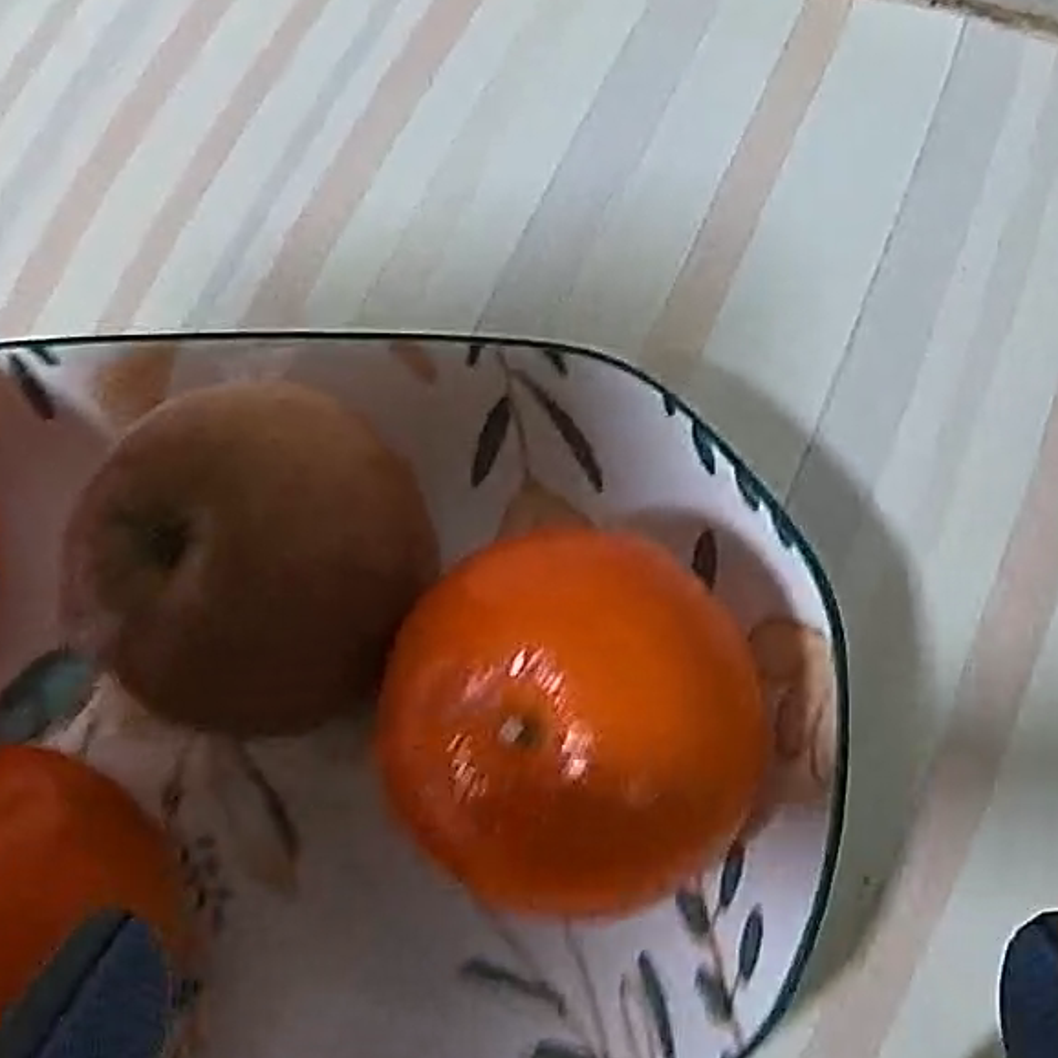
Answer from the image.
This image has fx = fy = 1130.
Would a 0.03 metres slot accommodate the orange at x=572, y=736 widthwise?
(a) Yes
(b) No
b
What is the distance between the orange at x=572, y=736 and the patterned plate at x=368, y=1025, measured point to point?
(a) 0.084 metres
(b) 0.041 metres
a
